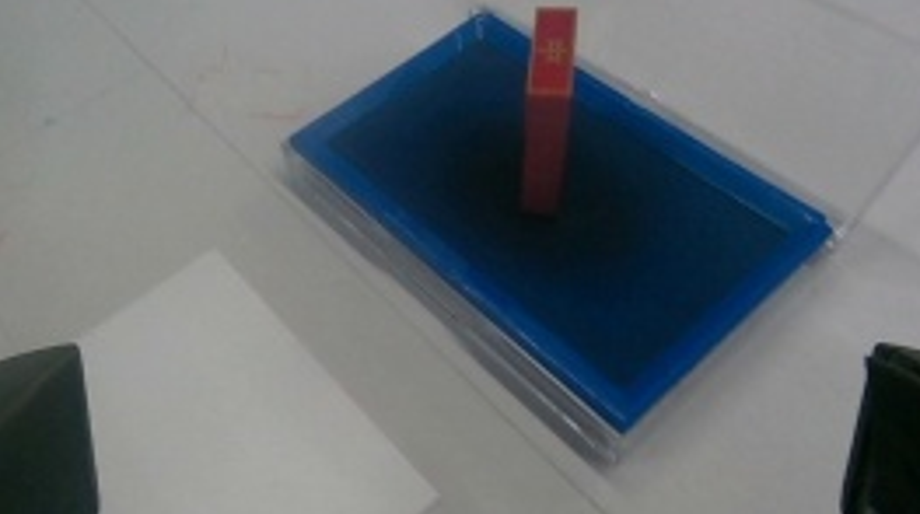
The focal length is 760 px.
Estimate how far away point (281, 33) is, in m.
0.285
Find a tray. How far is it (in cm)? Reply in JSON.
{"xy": [599, 257], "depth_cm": 19.9}
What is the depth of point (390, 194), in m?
0.217
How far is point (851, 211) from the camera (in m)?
0.217
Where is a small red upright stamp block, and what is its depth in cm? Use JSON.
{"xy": [547, 106], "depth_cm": 17.6}
